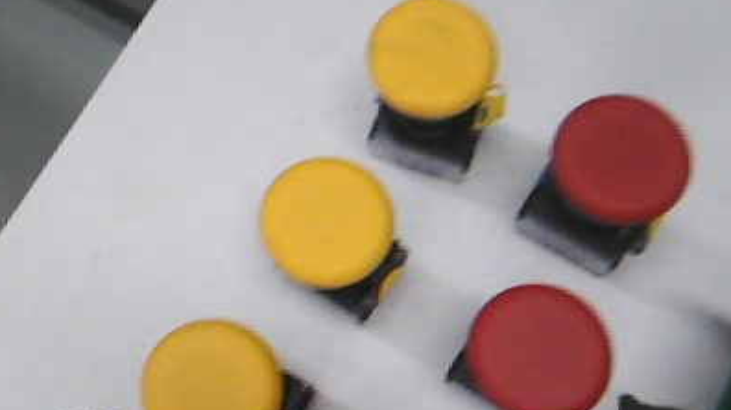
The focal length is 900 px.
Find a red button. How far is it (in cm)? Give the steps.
Pixel: (619, 150)
Opposite edges: (552, 160), (689, 160)
Size in pixels = 689 - 552 = 137 px
True size ≈ 3.7 cm
Depth = focal length × true size / size in pixels = 900 × 3.7 / 137 = 24.3 cm
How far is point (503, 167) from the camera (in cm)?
32.7
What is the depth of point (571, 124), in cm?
25.3
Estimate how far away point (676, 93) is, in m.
0.331
